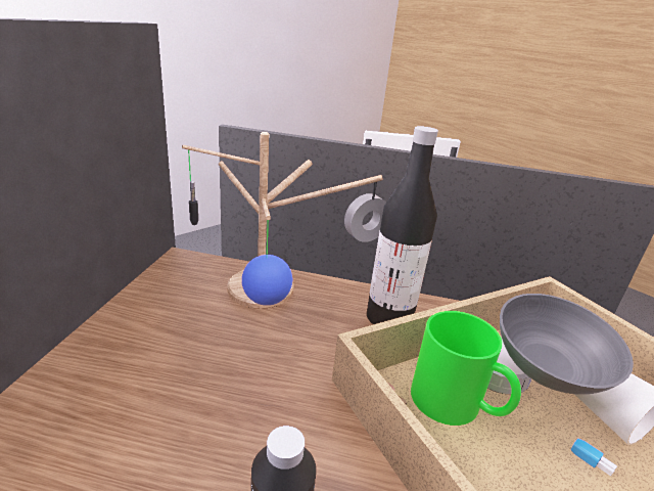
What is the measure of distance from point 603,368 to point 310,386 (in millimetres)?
355

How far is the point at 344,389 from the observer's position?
0.53 meters

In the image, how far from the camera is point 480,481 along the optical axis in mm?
448

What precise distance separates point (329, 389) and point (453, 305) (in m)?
0.21

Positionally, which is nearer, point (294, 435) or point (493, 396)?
point (294, 435)

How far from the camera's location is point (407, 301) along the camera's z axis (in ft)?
2.09

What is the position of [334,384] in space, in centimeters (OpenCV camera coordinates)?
(1.0, 17.8, 55.2)

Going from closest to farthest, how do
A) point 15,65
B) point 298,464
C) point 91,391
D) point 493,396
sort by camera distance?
point 298,464 → point 15,65 → point 91,391 → point 493,396

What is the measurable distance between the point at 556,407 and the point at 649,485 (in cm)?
11.4

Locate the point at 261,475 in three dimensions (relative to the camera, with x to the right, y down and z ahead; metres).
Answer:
(-0.053, 0.185, 0.346)

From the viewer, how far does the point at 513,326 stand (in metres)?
0.56

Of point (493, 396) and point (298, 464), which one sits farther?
point (493, 396)

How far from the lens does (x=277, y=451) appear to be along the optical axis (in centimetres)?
33.8

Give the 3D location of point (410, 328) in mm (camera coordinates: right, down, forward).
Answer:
(110, 110, 570)

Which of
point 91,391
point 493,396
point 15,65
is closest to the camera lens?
point 15,65

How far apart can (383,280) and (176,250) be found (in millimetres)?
420

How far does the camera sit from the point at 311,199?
3.349ft

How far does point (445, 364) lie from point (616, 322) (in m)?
0.31

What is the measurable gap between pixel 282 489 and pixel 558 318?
1.385 ft

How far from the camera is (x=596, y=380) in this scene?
50.5 centimetres

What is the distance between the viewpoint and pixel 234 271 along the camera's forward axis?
0.77 m

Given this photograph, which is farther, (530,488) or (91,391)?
(91,391)

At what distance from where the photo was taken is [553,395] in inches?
22.32
